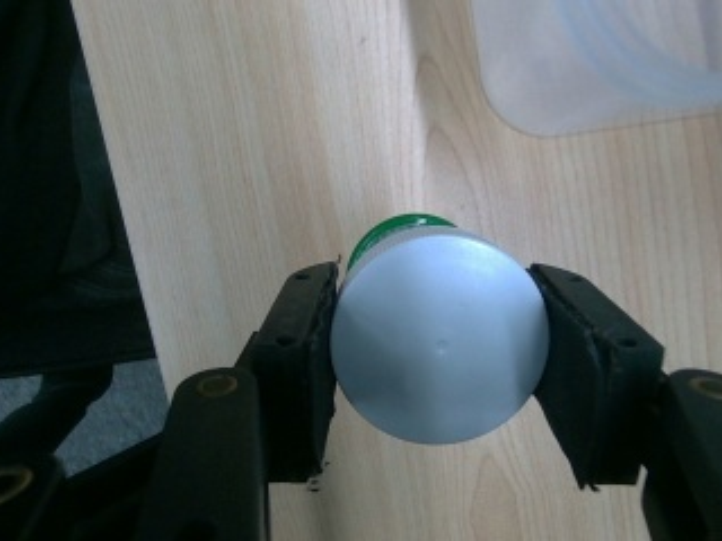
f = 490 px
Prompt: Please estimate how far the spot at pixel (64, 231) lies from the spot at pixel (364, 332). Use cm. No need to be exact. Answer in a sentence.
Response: That's roughly 29 cm.

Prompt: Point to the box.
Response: (659, 59)

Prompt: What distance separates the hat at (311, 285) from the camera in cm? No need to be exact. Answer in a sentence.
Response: No hat in view, so I can't say.

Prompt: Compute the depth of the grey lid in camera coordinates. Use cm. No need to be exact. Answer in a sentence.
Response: The camera is 8 cm from the grey lid.

